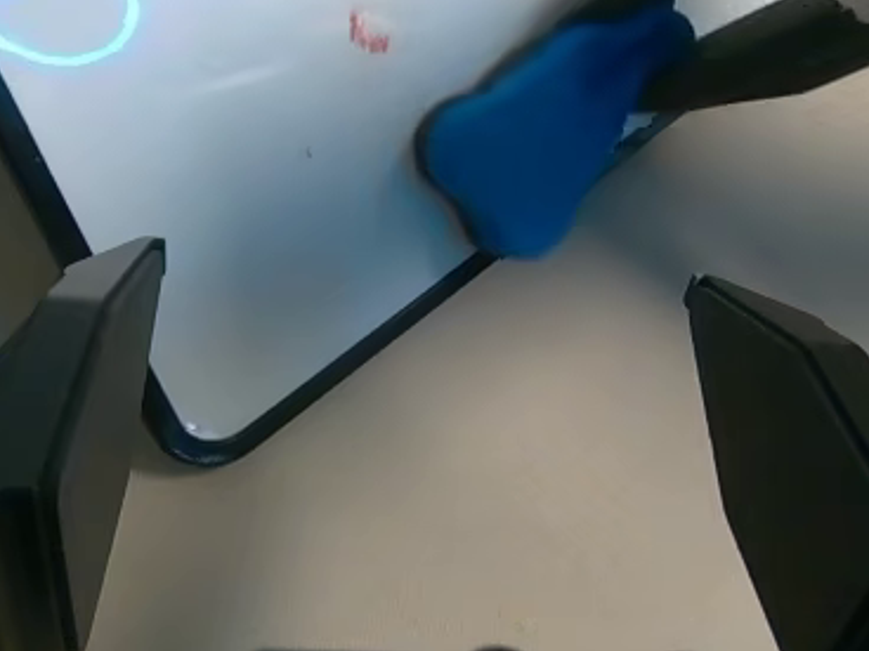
Looking at this photo, what's the depth of the blue eraser at (515, 152)? 21.8 centimeters
Along whichever side is longest, how long is the blue eraser at (515, 152)? 5.8 centimeters
